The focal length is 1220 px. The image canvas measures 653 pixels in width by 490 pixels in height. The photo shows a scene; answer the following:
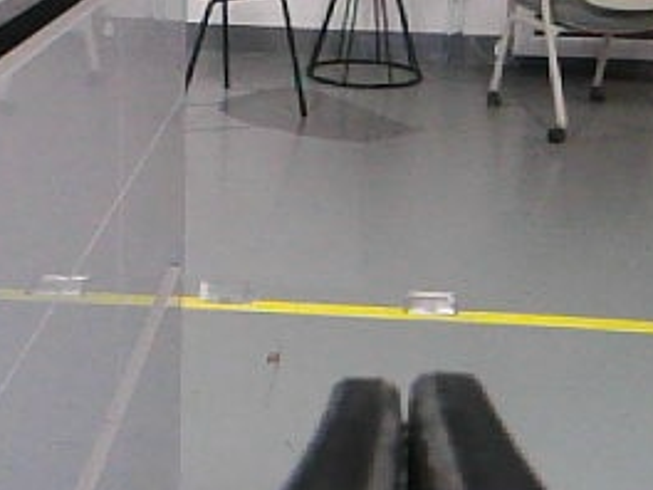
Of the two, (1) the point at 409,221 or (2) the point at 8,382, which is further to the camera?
(1) the point at 409,221

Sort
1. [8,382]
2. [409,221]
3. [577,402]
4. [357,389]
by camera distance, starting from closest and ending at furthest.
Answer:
1. [357,389]
2. [8,382]
3. [577,402]
4. [409,221]

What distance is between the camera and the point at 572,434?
7.057 feet

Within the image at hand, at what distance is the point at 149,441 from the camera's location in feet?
4.33

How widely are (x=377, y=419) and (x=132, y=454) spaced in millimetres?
1128

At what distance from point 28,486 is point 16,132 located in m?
0.25

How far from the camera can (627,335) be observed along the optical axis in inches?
100.42

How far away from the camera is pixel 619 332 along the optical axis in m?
2.56

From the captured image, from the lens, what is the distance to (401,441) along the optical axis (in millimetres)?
102

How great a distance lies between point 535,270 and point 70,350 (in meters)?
2.02

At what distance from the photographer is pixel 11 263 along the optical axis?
0.81m

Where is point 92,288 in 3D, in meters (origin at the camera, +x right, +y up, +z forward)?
(-0.202, -0.037, 1.062)

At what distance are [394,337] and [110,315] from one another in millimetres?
1393

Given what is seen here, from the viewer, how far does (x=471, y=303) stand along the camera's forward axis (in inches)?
105.30

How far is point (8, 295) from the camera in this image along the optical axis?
0.81 metres

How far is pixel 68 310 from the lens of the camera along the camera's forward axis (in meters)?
0.97

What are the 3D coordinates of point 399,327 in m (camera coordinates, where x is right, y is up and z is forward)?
(0.150, -0.171, 2.543)

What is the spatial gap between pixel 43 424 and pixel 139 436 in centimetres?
36.4

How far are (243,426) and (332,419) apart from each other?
204.4cm

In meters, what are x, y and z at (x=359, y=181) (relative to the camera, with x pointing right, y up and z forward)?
(0.094, 0.181, 3.492)

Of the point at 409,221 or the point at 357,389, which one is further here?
the point at 409,221

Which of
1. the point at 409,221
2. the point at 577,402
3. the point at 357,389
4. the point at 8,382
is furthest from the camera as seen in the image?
the point at 409,221

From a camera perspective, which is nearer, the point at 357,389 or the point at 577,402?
the point at 357,389
